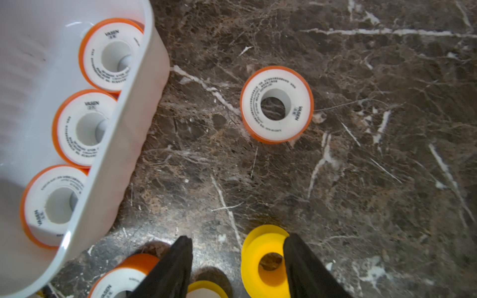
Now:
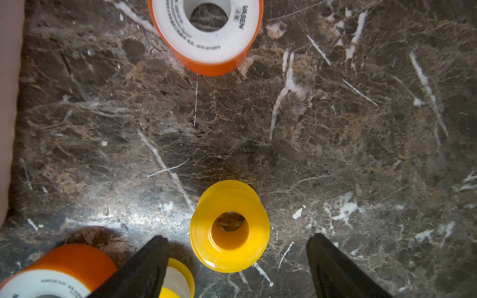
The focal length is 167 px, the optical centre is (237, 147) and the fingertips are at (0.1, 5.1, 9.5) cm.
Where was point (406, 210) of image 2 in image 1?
[436, 286]
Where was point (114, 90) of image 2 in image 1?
[201, 145]
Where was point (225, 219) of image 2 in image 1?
[265, 258]
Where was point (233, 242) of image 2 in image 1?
[271, 281]
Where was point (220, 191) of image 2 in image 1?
[265, 233]
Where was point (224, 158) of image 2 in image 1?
[270, 206]
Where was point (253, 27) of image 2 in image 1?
[305, 120]
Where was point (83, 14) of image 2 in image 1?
[192, 97]
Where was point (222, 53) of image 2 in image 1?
[281, 134]
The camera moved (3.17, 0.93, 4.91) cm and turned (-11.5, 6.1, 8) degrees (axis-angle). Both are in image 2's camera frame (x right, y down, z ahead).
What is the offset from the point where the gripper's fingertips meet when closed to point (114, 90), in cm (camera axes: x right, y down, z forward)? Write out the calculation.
Match in image 1: (201, 145)
Lens distortion: small
Corrected for the turn = (201, 145) rotated by (11.5, -6.1, -8) degrees = (179, 117)
Shift in x = 179 − 114 = 65 px
Pixels from centre = 179 − 237 = -58 px
Depth = (focal length × move right − pixels from centre × move ahead) / shift = (167 × 3.17 − (-58) × 4.91) / 65 = (529.39 − (-284.78)) / 65 = 814.17 / 65 = 12.5 cm
Right of the camera ≈ -9.2 cm
Down from the camera ≈ -4.0 cm
Offset = (right, down, depth) − fingertips = (-9.2, -4.0, 12.5) − (0.1, 5.1, 9.5) = (-9.3, -9.1, 3.0) cm
Between the fingers? no
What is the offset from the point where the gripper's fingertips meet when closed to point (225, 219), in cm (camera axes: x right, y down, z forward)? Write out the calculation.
Match in image 1: (265, 258)
Lens distortion: small
Corrected for the turn = (265, 258) rotated by (11.5, -6.1, -8) degrees = (256, 211)
Shift in x = 256 − 225 = 31 px
Pixels from centre = 256 − 237 = 19 px
Depth = (focal length × move right − pixels from centre × move ahead) / shift = (167 × 3.17 − 19 × 4.91) / 31 = (529.39 − 93.29) / 31 = 436.1 / 31 = 14.1 cm
Right of the camera ≈ -1.0 cm
Down from the camera ≈ 5.6 cm
Offset = (right, down, depth) − fingertips = (-1.0, 5.6, 14.1) − (0.1, 5.1, 9.5) = (-1.1, 0.5, 4.6) cm
Between the fingers? no
